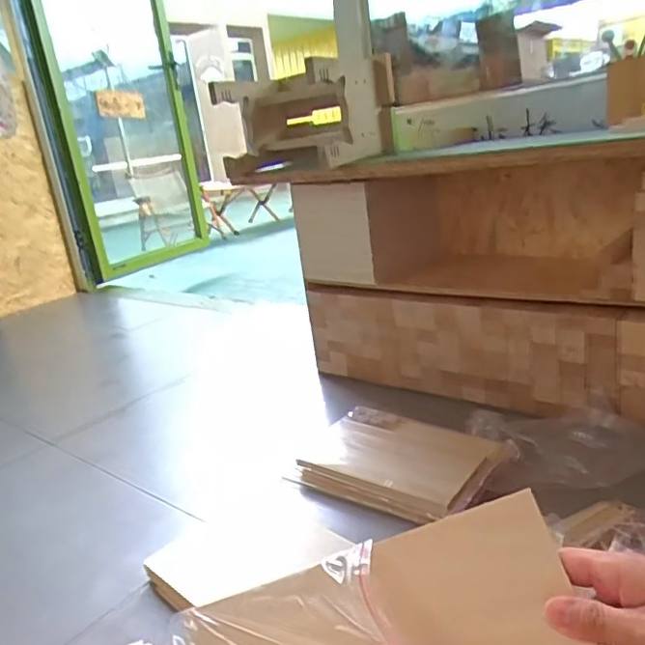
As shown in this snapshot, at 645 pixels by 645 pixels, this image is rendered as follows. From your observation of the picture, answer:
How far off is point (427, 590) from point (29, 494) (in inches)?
38.98

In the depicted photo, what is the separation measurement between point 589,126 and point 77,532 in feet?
4.087

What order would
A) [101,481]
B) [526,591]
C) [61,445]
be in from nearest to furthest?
1. [526,591]
2. [101,481]
3. [61,445]

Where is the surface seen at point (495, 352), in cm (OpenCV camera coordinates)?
(35.1, 6.2, 116.2)

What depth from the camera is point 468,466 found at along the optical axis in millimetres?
977

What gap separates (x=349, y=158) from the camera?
3.949ft

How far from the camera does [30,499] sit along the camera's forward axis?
111.1cm

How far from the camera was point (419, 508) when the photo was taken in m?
0.883

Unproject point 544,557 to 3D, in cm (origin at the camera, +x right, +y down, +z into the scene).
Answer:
(14.6, 15.5, 37.8)

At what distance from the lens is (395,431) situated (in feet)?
3.547

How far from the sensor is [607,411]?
3.408 feet

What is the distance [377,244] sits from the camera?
1.611m

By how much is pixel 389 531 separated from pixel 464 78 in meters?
1.164

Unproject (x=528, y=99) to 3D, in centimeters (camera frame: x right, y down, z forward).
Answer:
(46.9, -50.7, 130.6)

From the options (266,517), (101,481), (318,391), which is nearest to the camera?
(266,517)

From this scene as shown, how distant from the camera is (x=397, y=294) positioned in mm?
1279

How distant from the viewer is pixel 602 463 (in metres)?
0.937

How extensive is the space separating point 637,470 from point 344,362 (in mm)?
686

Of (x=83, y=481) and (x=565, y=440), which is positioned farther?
(x=83, y=481)

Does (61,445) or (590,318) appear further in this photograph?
(61,445)

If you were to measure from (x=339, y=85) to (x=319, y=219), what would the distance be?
294 millimetres

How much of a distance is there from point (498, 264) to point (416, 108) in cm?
44.2
